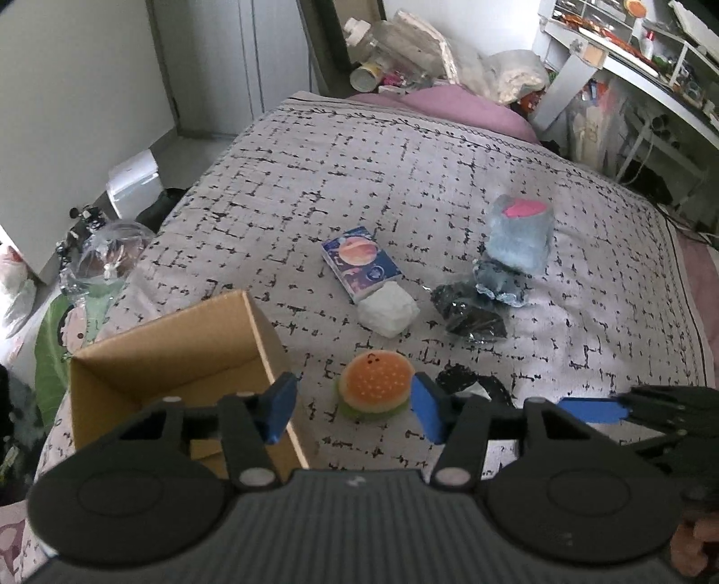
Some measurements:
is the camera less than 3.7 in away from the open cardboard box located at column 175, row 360 no
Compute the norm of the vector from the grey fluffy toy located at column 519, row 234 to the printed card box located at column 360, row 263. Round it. Roughly 16 cm.
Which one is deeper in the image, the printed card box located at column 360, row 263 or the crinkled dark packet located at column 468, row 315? The printed card box lies farther out.
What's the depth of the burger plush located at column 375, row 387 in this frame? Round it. Somewhere near 25 cm.
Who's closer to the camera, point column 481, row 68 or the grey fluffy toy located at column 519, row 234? That would be the grey fluffy toy located at column 519, row 234.
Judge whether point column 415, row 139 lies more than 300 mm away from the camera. yes
